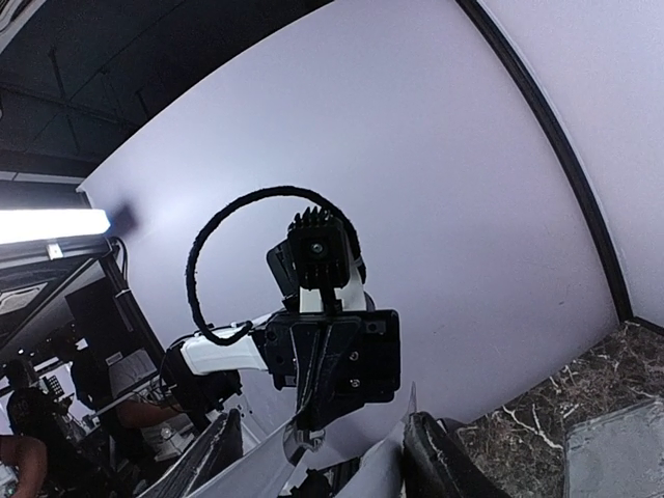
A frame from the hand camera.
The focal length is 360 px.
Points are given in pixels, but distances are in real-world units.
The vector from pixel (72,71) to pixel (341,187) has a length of 289.9 centimetres.
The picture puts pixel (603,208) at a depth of 57.8 centimetres.
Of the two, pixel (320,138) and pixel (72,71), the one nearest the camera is pixel (320,138).
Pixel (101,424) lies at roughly 256.5 centimetres from the camera.
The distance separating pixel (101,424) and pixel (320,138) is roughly 332.3 centimetres.
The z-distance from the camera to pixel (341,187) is 69.2 centimetres.
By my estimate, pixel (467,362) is 68.7 centimetres from the camera.
